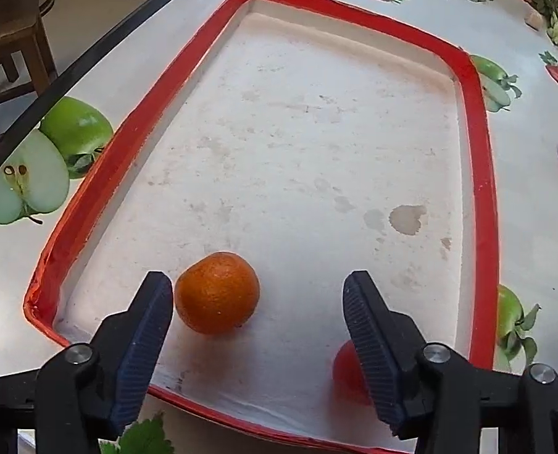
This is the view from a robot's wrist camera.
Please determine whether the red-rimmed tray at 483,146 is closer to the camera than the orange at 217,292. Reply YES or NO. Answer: NO.
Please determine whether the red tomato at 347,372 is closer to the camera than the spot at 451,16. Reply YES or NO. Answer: YES.
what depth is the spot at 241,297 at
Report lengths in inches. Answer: Roughly 5.9 inches.
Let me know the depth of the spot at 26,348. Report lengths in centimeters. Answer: Roughly 14.3 centimeters.
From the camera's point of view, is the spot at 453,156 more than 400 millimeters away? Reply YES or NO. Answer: NO.
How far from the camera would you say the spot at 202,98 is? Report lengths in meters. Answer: Roughly 0.234 meters.
